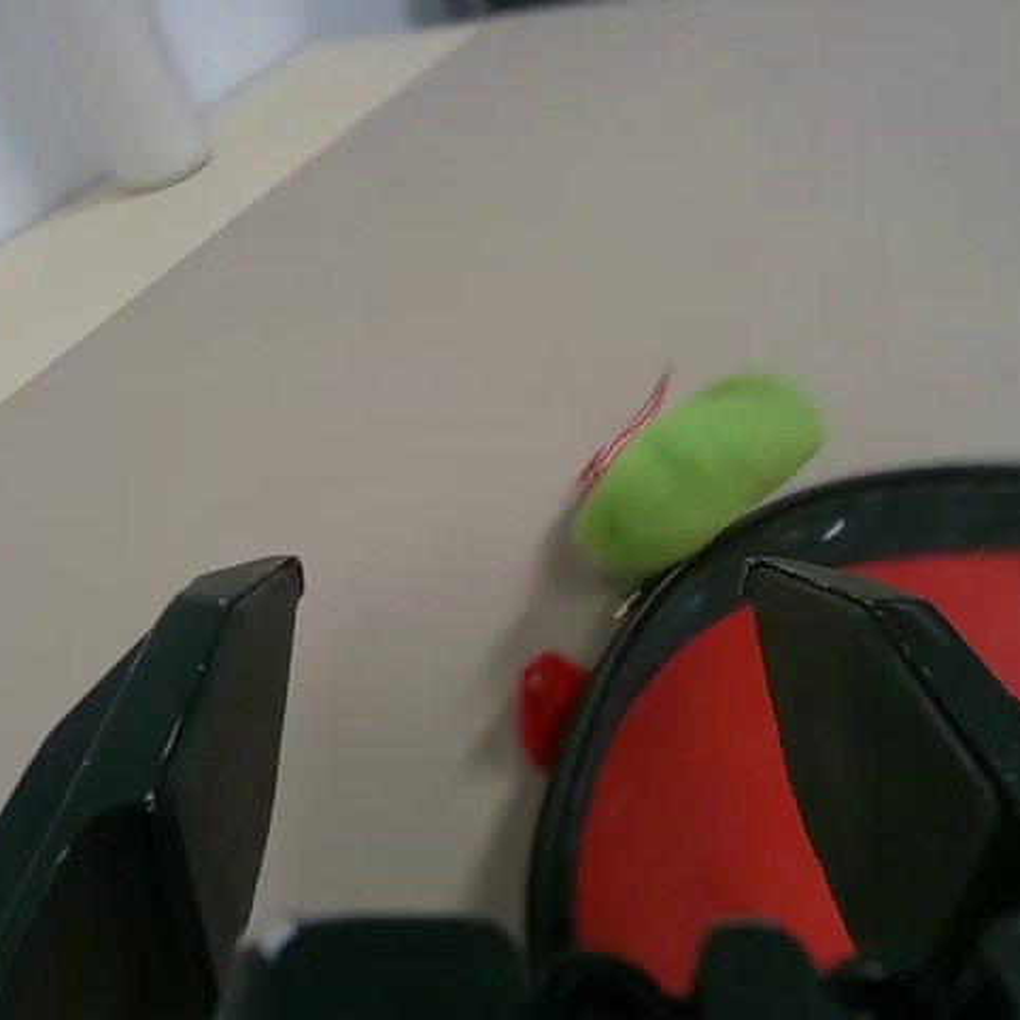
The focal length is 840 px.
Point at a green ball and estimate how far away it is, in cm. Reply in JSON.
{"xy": [719, 451], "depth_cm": 18.1}
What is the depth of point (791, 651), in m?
0.094
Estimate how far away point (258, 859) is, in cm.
7.9
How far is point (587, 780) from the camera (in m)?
0.160
